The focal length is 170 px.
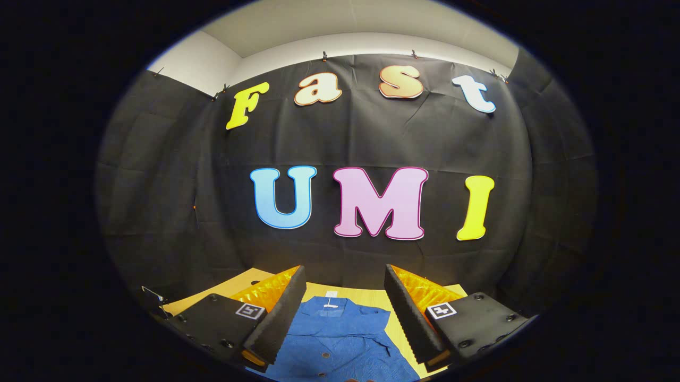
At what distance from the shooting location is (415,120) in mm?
542

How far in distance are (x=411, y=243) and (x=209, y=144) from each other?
111.8 cm

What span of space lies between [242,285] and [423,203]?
90.1 cm

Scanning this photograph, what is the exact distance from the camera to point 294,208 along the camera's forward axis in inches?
26.95

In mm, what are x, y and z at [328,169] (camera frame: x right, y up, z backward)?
(-52, 112, -637)

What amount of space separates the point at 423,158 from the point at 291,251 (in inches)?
27.79

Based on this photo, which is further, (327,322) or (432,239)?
(432,239)

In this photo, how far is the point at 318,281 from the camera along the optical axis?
0.722m

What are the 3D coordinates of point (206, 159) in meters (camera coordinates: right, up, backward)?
(-0.717, 0.218, -0.673)

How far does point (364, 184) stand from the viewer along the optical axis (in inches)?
23.95

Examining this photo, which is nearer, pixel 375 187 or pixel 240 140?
pixel 375 187

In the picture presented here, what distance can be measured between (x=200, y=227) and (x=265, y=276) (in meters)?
0.483

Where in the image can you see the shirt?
(340, 339)

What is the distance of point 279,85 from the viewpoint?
0.639 m

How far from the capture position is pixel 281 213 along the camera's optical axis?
0.700 metres

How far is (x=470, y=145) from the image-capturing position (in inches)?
19.48

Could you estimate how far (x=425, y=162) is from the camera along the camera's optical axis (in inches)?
21.68

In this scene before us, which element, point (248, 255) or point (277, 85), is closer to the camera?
point (277, 85)
